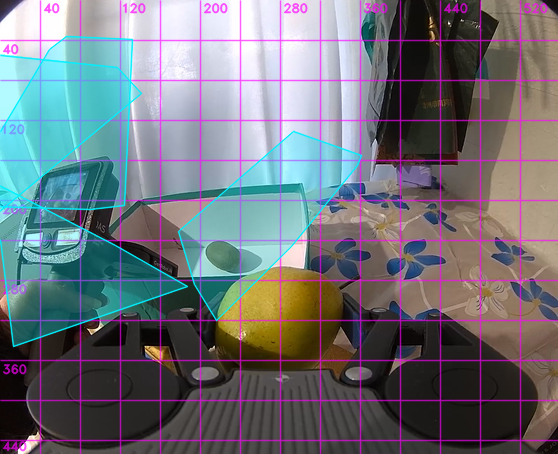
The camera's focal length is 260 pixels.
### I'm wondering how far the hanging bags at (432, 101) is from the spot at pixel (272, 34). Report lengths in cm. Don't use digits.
thirty-six centimetres

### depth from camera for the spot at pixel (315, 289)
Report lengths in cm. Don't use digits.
ten centimetres

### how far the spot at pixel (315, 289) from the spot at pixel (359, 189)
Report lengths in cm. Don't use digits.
fifty-two centimetres

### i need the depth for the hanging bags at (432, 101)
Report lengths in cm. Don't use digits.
thirty-two centimetres

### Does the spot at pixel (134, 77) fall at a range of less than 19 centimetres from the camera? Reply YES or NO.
NO

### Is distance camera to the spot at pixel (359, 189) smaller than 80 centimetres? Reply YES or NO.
YES

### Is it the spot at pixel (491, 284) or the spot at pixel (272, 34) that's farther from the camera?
the spot at pixel (272, 34)

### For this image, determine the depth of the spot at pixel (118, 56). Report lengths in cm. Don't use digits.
thirty-seven centimetres

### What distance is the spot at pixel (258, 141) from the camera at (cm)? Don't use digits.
fifty-seven centimetres

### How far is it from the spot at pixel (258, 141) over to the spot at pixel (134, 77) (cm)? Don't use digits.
thirty-two centimetres

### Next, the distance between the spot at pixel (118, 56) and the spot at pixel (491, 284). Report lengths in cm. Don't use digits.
eighty-one centimetres

